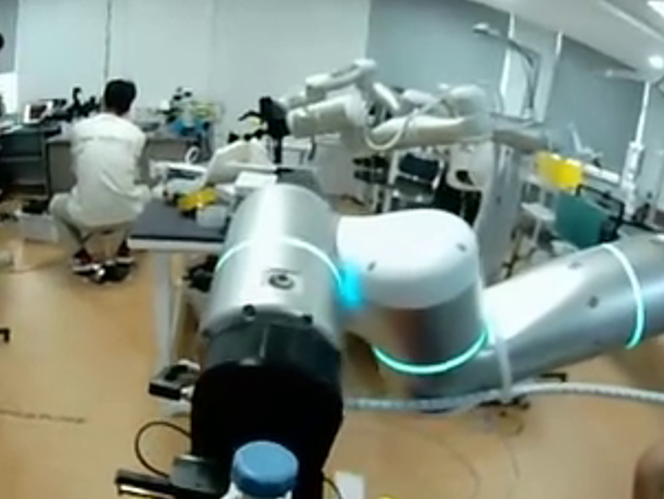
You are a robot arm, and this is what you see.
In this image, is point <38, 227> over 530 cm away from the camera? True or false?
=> False
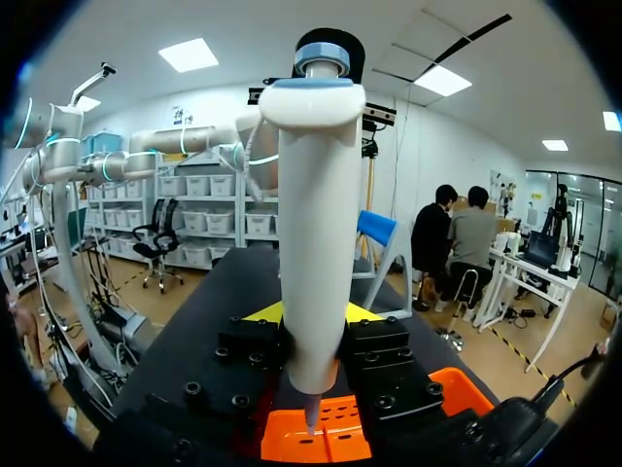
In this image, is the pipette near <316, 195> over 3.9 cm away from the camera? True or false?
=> True
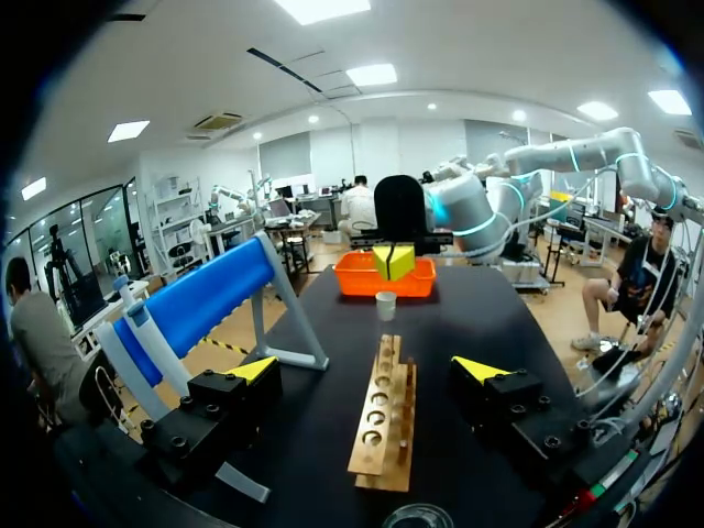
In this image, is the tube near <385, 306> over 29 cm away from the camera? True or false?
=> True
